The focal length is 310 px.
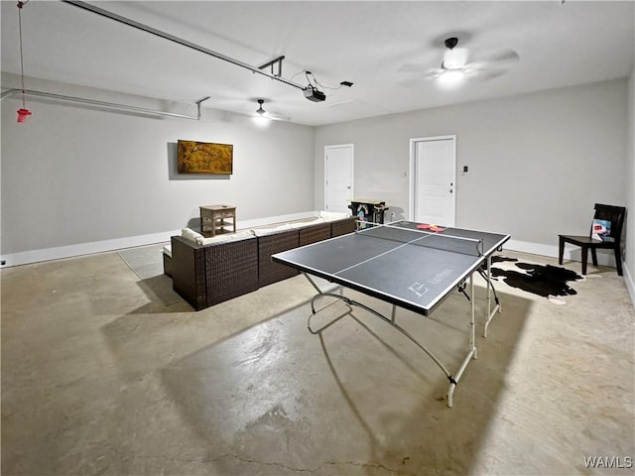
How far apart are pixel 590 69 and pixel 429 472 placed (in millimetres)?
4947

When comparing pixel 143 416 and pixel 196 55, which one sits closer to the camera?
pixel 143 416

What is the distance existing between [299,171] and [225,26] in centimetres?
545

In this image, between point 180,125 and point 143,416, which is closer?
point 143,416

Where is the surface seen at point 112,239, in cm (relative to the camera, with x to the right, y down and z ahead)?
(-352, 3, 528)

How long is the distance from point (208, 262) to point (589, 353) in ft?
10.6

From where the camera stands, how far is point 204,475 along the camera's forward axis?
1.37 metres

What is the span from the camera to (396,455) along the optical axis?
1.47 meters

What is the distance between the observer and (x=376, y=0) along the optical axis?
7.75 feet

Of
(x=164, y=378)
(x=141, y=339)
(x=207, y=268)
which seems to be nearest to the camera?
(x=164, y=378)

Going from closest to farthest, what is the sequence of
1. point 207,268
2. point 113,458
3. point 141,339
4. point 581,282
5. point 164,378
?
point 113,458 → point 164,378 → point 141,339 → point 207,268 → point 581,282

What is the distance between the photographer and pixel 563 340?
8.04 ft

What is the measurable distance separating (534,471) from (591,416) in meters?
0.62

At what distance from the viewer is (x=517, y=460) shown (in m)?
1.44

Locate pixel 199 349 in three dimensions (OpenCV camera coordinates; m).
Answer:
(-0.90, 0.86, 2.37)

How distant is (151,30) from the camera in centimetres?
261

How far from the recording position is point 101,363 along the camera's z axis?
2.20 meters

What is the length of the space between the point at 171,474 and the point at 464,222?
18.8 ft

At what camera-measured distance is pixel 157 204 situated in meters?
5.78

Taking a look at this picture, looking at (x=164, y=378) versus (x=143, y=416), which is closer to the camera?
(x=143, y=416)

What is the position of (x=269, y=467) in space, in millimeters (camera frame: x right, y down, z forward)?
(-221, 1053, 1410)

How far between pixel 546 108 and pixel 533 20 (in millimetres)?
2680

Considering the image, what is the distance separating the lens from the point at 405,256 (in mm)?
2320
